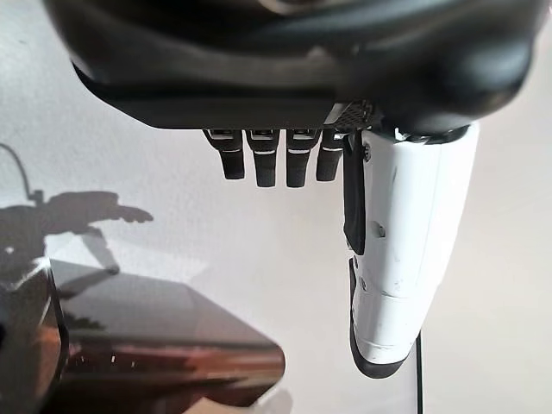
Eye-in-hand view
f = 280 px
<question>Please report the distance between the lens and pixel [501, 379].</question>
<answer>88.8 cm.</answer>
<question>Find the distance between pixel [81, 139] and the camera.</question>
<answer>35.4 cm.</answer>
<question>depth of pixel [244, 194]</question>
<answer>52.3 cm.</answer>
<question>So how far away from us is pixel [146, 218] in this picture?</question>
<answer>39.6 cm.</answer>
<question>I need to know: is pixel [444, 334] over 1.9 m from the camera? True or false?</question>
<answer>False.</answer>
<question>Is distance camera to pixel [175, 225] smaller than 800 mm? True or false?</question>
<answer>True.</answer>
